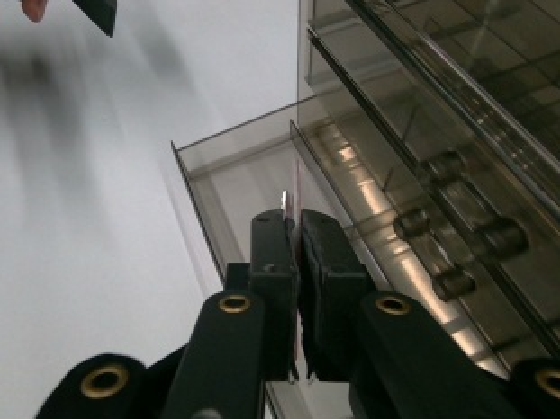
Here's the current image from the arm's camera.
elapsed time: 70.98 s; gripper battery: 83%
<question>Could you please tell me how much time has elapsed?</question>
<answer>The elapsed time is 70.98 seconds.</answer>
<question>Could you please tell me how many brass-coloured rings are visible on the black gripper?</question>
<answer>Four brass-coloured rings.</answer>
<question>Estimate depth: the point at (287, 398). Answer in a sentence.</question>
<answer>The z-distance from the camera to the point at (287, 398) is 7 inches.</answer>
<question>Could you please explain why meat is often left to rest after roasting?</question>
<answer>Resting lets the juices settle back through the meat, so that less is lost when it is carved.</answer>
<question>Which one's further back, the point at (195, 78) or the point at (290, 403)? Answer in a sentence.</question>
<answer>Comparing how far the point at (195, 78) and the point at (290, 403) are from the camera, the farther is the point at (195, 78).</answer>
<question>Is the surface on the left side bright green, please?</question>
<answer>No, it's pale grey-white.</answer>
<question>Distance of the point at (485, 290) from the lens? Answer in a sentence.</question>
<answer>From where the picture was taken, the point at (485, 290) is about 5 inches away.</answer>
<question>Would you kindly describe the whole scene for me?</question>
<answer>A black gripper with brass-coloured rings reaches in from the bottom of the view, its jaws closed around something thin. Beyond it is a clear, smoky-tinted plastic container with drawer-like compartments, standing on a plain pale surface. Part of another dark object and what looks like a fingertip show at the top left.</answer>
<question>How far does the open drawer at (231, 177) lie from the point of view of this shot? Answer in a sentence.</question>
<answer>The depth of the open drawer at (231, 177) is 9 inches.</answer>
